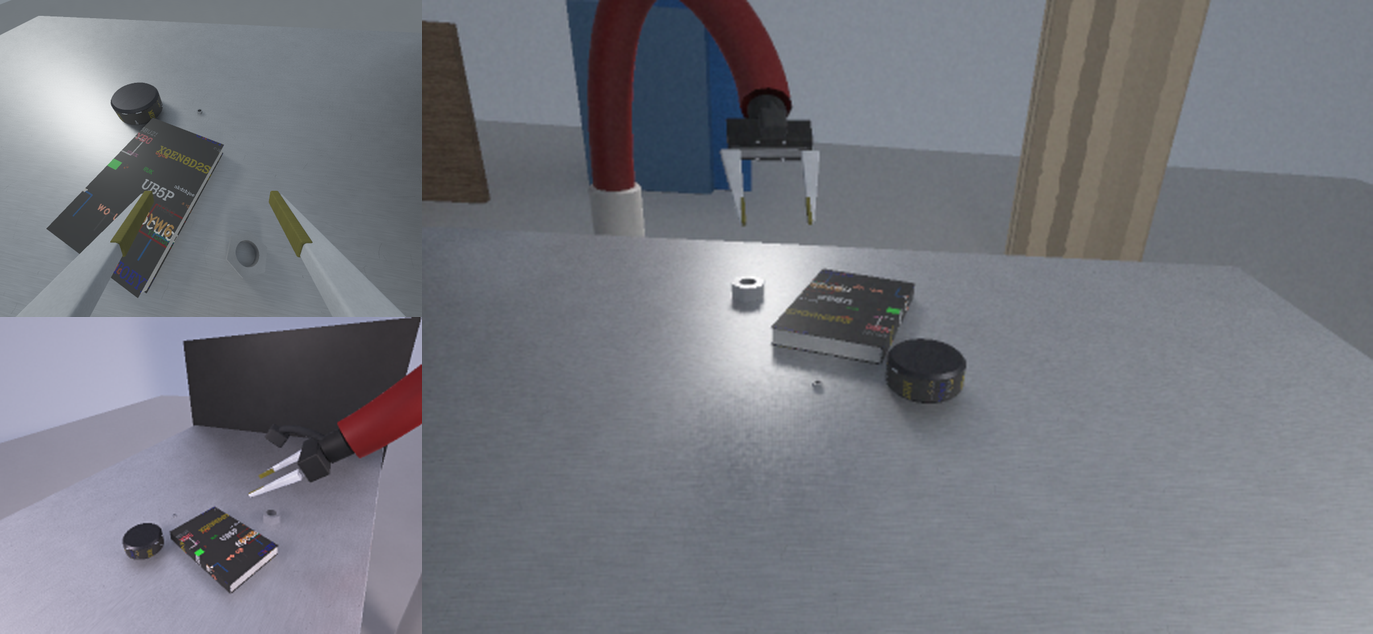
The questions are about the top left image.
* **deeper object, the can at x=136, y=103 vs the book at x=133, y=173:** The can.
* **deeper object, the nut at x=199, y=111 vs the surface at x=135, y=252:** The nut at x=199, y=111.
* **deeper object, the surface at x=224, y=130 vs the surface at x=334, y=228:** The surface at x=224, y=130.
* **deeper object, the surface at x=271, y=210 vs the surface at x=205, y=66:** The surface at x=205, y=66.
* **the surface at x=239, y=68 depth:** 38.9 cm.
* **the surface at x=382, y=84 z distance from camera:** 34.5 cm.
